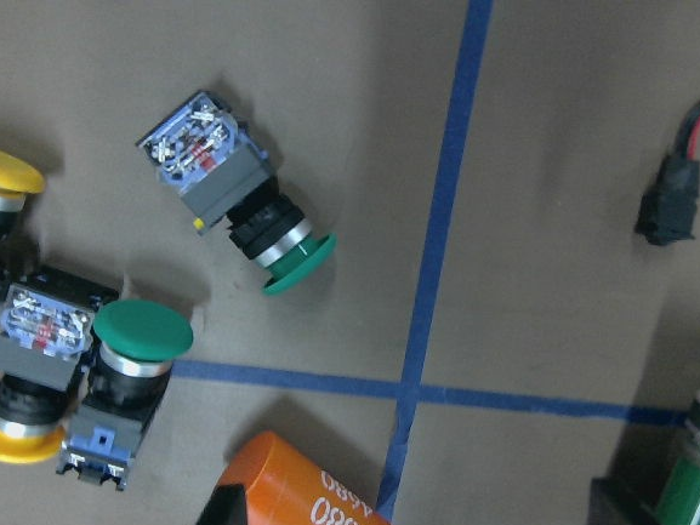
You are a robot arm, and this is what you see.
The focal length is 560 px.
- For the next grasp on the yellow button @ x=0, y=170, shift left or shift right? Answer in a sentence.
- With respect to the fingers, the yellow button @ x=0, y=170 is located on the left.
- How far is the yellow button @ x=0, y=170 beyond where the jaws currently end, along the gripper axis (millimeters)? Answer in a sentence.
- The remaining forward travel before the fingers are even with the yellow button @ x=0, y=170 is 57 mm.
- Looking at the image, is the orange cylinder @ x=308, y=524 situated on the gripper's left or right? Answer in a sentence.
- Relative to the gripper, the orange cylinder @ x=308, y=524 is on the left.
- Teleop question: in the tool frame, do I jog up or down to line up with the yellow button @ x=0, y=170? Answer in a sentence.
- In gripper coordinates, the vertical direction toward the yellow button @ x=0, y=170 is up.
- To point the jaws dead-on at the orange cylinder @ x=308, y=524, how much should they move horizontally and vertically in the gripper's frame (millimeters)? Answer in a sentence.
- To line the gripper up with the orange cylinder @ x=308, y=524 in its own frame, it should move 41 mm to the left and 57 mm down.
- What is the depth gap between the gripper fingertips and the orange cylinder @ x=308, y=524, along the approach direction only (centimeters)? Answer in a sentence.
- The remaining forward travel before the fingers are even with the orange cylinder @ x=308, y=524 is 8.8 cm.
